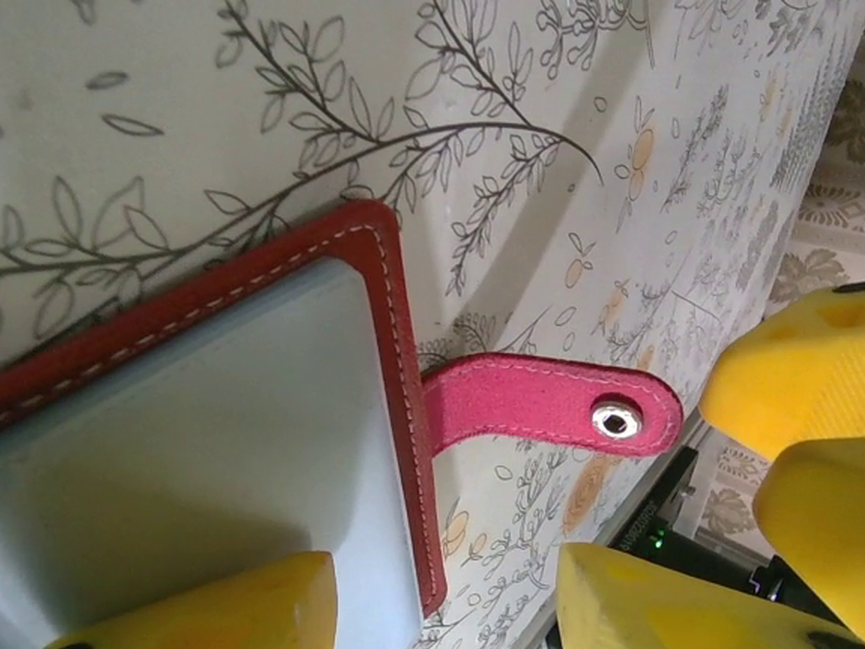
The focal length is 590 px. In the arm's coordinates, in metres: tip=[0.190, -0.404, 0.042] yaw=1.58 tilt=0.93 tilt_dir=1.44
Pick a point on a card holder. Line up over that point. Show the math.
Card holder: at (174, 434)
Going straight down, the gripper lands at: (369, 527)
Gap right in the picture ≈ -0.026 m
Gap up in the picture ≈ 0.037 m
Picture right, in the arm's axes = (cos(yaw), sin(yaw)) = (cos(1.58), sin(1.58)) = (-0.009, 1.000)
Picture up, in the arm's axes = (-sin(yaw), cos(yaw)) = (-1.000, -0.009)
Move = gap right · picture right + gap up · picture up = -0.026 · (-0.009, 1.000) + 0.037 · (-1.000, -0.009) = (-0.037, -0.026) m
Target = tip + move = (0.190, -0.404) + (-0.037, -0.026) = (0.153, -0.430) m
Distance to move = √((-0.037)² + (-0.026)²) = 0.045 m
Already lined up (within 0.02 m)? 0.045 ≥ 0.02, so no
